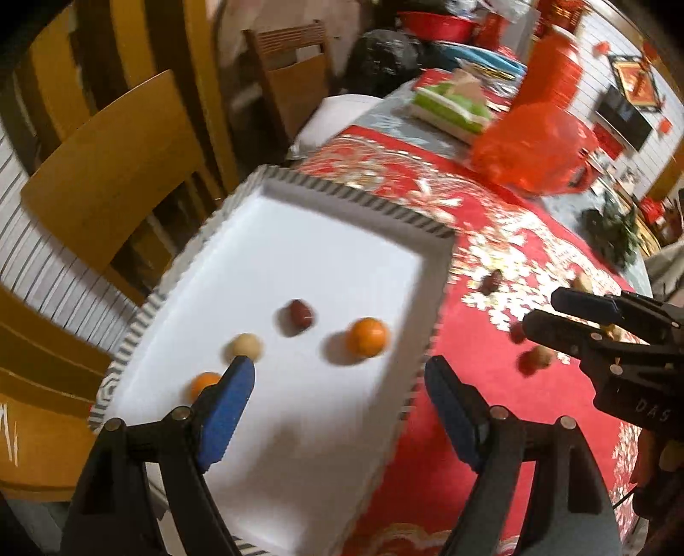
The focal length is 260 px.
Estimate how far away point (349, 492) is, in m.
0.155
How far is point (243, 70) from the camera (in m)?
0.538
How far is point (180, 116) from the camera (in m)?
0.406
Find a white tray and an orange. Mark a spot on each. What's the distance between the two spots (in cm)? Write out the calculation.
White tray: at (312, 442), depth ≈ 17.4 cm
Orange: at (369, 335), depth ≈ 18.7 cm
Offset in the image plane ≈ 9.3 cm
Depth offset = 18.7 - 17.4 = 1.3 cm
Total distance = √(offset in the image plane² + depth offset²) = √(9.3² + 1.3²) = 9.4 cm
